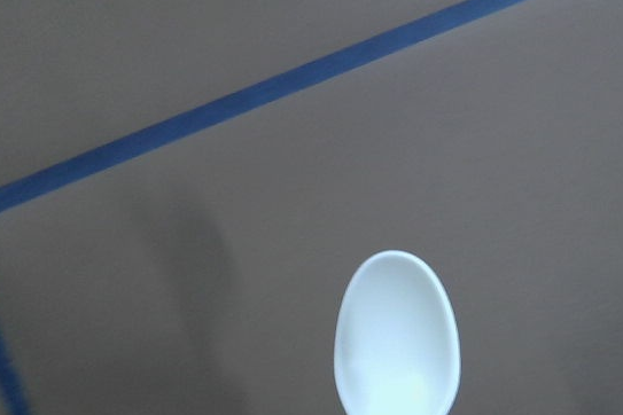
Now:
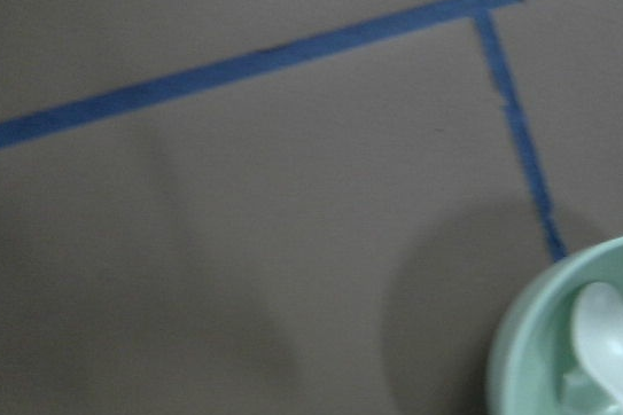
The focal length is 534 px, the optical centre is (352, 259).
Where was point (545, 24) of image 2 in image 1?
out of view
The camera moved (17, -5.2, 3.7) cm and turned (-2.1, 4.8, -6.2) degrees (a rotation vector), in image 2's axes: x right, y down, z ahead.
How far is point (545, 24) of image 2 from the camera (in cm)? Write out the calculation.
Same point in image 1: out of view, so can't triangulate
Depth ≈ 25.2 cm
